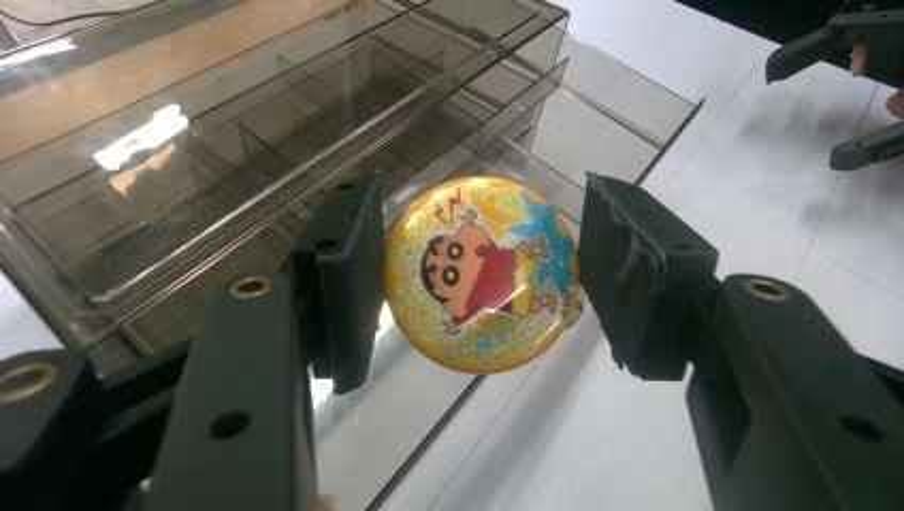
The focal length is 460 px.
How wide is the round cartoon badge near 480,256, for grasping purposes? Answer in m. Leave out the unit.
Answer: 0.039
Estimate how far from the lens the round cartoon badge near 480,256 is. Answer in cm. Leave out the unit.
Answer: 9.4
